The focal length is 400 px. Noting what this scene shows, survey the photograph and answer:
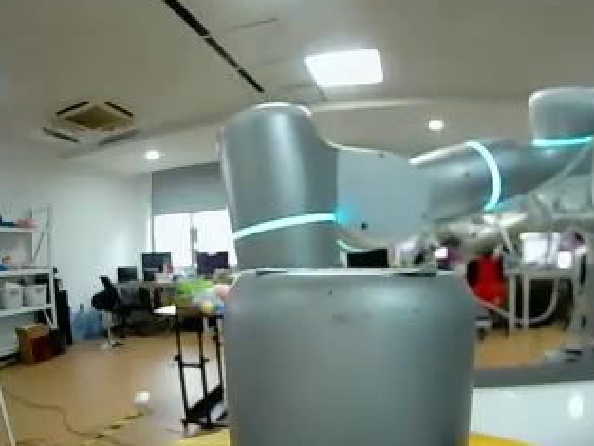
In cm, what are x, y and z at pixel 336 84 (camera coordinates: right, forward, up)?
(34.9, 369.5, 133.5)

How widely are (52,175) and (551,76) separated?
5.745 meters

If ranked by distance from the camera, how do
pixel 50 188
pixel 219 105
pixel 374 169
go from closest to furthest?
pixel 374 169 < pixel 219 105 < pixel 50 188

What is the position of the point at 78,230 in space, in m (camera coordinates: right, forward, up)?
(-2.983, 4.908, -0.035)

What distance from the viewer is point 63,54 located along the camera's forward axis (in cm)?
248.6

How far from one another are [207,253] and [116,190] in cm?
174.4

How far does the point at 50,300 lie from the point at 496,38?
208.76 inches

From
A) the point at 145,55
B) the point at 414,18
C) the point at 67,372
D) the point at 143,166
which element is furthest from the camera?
the point at 143,166

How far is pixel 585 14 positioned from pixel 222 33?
2.581 metres

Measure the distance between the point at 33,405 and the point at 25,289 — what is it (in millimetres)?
1885

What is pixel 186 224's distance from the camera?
18.273 feet

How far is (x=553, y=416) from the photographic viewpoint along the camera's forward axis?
47.0 cm

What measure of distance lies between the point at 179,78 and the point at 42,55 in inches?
50.44

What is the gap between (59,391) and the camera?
2686 millimetres

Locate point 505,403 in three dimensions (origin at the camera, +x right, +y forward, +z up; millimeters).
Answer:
(344, 559, -301)

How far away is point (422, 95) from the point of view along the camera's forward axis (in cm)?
387.9

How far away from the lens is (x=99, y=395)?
2.694m

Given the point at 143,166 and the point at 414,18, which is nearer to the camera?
the point at 414,18

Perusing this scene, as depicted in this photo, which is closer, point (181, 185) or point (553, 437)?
point (553, 437)

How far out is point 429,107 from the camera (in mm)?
4002

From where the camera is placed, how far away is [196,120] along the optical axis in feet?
14.558

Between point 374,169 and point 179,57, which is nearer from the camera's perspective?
point 374,169

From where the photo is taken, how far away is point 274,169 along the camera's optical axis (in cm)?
34.5
